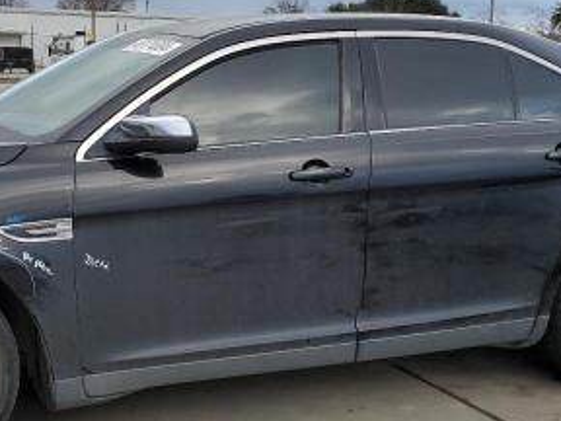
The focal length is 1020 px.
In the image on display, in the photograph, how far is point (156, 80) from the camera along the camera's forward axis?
400 centimetres

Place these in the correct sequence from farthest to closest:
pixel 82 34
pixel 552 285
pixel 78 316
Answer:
pixel 82 34
pixel 552 285
pixel 78 316

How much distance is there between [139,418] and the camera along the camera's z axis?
438 centimetres

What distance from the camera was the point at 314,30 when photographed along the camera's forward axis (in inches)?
171

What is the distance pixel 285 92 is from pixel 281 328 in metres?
0.96

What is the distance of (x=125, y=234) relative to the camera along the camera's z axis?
150 inches

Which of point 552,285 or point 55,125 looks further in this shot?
point 552,285

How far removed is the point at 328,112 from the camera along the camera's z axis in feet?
14.0

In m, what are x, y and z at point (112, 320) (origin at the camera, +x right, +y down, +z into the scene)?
(-0.64, 0.42, 3.82)

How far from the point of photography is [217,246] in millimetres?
3950

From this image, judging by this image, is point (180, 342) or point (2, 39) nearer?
point (180, 342)

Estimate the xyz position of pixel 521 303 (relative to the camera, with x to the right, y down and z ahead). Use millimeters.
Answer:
(1068, 414, 4647)

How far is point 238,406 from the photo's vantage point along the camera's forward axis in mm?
4540

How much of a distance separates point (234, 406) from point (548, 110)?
6.37ft

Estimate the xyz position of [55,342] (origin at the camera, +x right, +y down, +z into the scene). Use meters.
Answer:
(-0.84, 0.49, 3.74)

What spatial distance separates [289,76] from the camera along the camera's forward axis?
4.23m

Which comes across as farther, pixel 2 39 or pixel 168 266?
pixel 2 39

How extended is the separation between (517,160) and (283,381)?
148cm

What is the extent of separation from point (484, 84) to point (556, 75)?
0.38 meters

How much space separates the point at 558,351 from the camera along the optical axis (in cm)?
483

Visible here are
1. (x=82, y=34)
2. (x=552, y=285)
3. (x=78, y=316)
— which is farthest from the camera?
(x=82, y=34)

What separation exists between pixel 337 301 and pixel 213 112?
3.03 feet

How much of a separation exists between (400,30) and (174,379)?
71.2 inches
